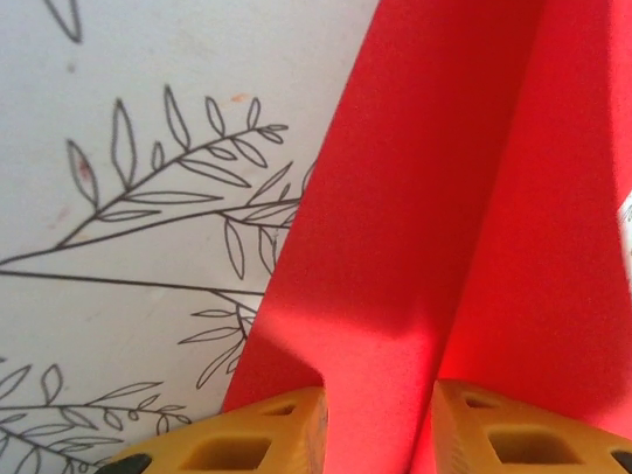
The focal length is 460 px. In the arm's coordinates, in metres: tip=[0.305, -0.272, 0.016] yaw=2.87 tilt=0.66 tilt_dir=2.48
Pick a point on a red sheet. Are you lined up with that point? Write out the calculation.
Red sheet: at (520, 83)
Spot straight below the gripper: (362, 383)
Offset right in the image: about 0.034 m
Offset up in the image: about 0.057 m
Image right, in the arm's axes = (cos(yaw), sin(yaw)) = (cos(2.87), sin(2.87)) = (-0.963, 0.268)
Image up, in the arm's axes = (-sin(yaw), cos(yaw)) = (-0.268, -0.963)
Move = offset right * image right + offset up * image up = 0.034 * (-0.963, 0.268) + 0.057 * (-0.268, -0.963) = (-0.048, -0.046) m
Goal = tip + move = (0.305, -0.272) + (-0.048, -0.046) = (0.257, -0.318) m
Length of the move = sqrt((-0.048)^2 + (-0.046)^2) = 0.066 m
Lined up (within 0.02 m)? 0.066 >= 0.02, so no
